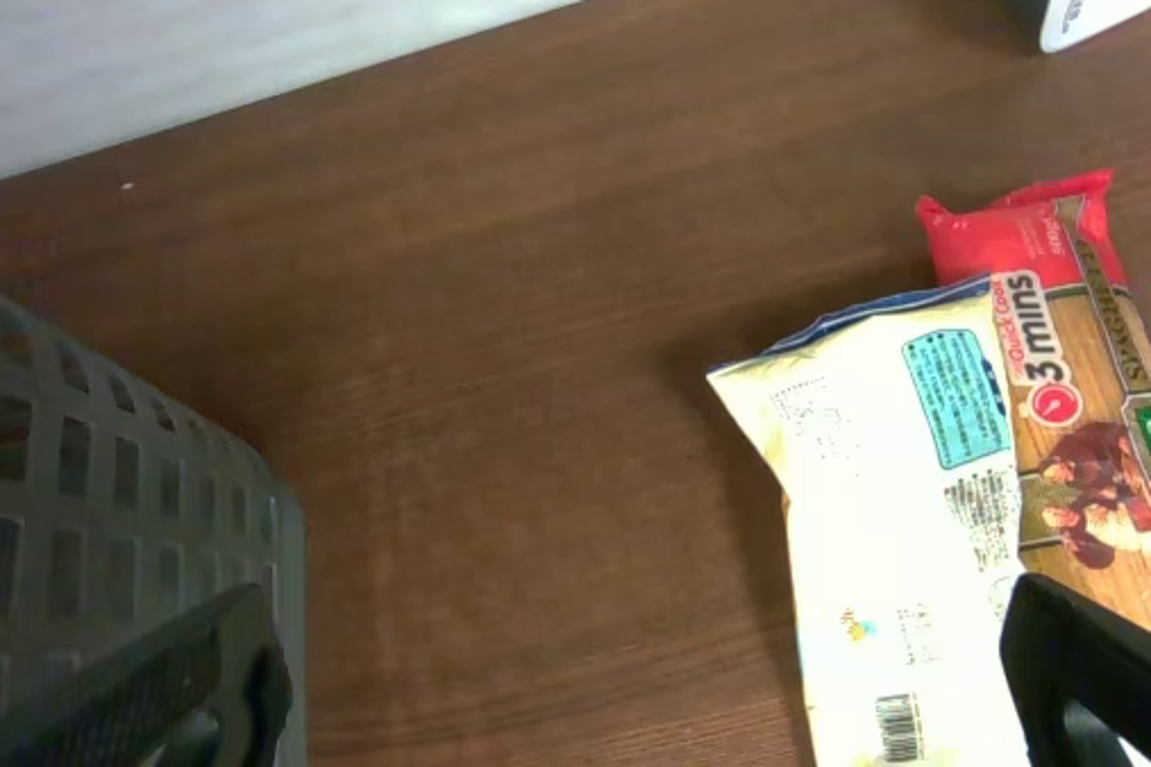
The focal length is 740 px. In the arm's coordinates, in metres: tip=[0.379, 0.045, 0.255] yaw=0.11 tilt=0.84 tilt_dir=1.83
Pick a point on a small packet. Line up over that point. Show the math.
Small packet: pixel (866, 402)
Spot straight below the gripper: (735, 641)
Error right in the picture: about 0.062 m
Error up in the picture: about 0.099 m
Picture right, in the arm's axes = (cos(yaw), sin(yaw)) = (cos(0.11), sin(0.11)) = (0.994, 0.110)
Picture up, in the arm's axes = (-sin(yaw), cos(yaw)) = (-0.110, 0.994)
Move = error right * picture right + error up * picture up = 0.062 * (0.994, 0.110) + 0.099 * (-0.110, 0.994) = (0.051, 0.105) m
Goal = tip + move = (0.379, 0.045) + (0.051, 0.105) = (0.430, 0.150) m
Length of the move = sqrt(0.051^2 + 0.105^2) = 0.117 m
Lined up before moving (within 0.02 m)? 0.117 >= 0.02, so no
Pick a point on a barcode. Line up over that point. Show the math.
Barcode: pixel (897, 709)
Spot straight below the gripper: (735, 641)
Error right in the picture: about 0.066 m
Error up in the picture: about -0.026 m
Picture right, in the arm's axes = (cos(yaw), sin(yaw)) = (cos(0.11), sin(0.11)) = (0.994, 0.110)
Picture up, in the arm's axes = (-sin(yaw), cos(yaw)) = (-0.110, 0.994)
Move = error right * picture right + error up * picture up = 0.066 * (0.994, 0.110) + (-0.026) * (-0.110, 0.994) = (0.068, -0.019) m
Goal = tip + move = (0.379, 0.045) + (0.068, -0.019) = (0.447, 0.026) m
Length of the move = sqrt(0.068^2 + (-0.019)^2) = 0.071 m
Lined up before moving (within 0.02 m)? 0.071 >= 0.02, so no
